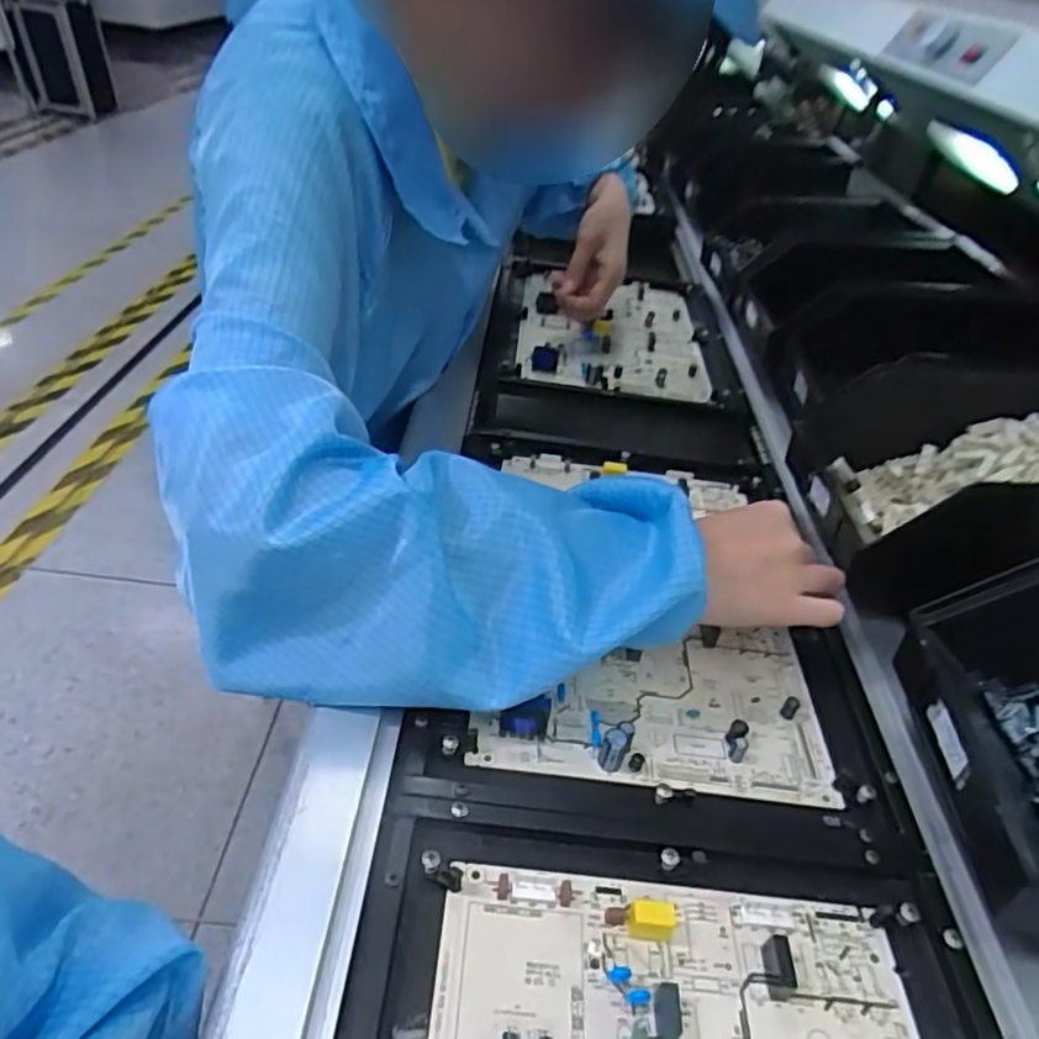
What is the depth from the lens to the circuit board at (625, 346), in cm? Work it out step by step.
Edges: (514, 356), (711, 382)
Real size across the view ≈ 22.1 cm
Size in the image = √((711 − 514)² + (382 − 356)²) = 199 px
Focal length ≈ 730 px
Depth = focal length × real size / size in the image = 730 × 22.1 / 199 = 81.1 cm
